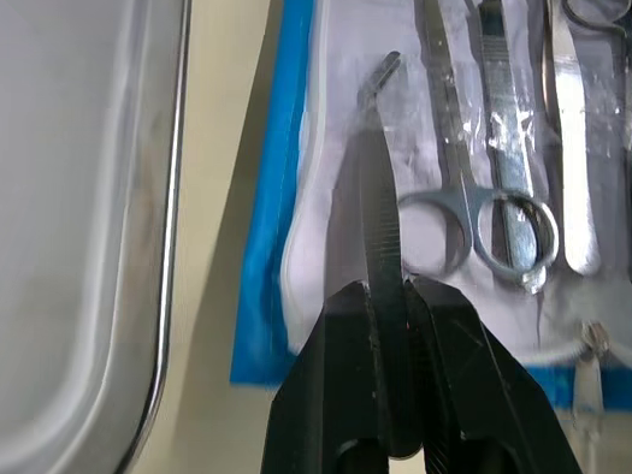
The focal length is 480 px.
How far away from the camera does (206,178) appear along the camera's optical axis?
15.2 cm

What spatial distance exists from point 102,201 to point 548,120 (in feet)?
0.460

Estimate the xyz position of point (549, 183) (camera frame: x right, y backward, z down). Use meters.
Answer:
(0.070, -0.137, -0.016)

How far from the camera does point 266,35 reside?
0.173m

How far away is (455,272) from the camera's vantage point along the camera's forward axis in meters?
0.126

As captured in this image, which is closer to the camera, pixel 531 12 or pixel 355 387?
pixel 355 387

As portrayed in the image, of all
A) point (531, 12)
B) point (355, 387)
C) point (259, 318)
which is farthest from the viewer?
point (531, 12)

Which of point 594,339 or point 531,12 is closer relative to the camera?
point 594,339

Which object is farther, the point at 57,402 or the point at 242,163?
the point at 242,163

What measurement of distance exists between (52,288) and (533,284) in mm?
137

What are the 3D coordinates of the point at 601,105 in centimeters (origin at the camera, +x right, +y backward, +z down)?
(9.3, -14.9, -4.3)

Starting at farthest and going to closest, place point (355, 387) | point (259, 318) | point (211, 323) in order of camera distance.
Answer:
1. point (211, 323)
2. point (259, 318)
3. point (355, 387)

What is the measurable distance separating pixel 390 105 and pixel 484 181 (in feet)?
0.121

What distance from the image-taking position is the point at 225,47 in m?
0.172

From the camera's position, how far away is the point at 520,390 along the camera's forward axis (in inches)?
2.45

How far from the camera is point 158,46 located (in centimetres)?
16.8

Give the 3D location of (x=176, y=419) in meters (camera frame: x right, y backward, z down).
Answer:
(-0.037, -0.126, 0.048)

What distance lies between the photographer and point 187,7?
18.0 cm

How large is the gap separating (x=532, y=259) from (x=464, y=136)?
4.2cm

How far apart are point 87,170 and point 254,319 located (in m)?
0.085

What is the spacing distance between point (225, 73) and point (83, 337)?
0.097 metres

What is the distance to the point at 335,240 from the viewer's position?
4.72 inches

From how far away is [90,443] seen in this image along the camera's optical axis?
0.121 meters
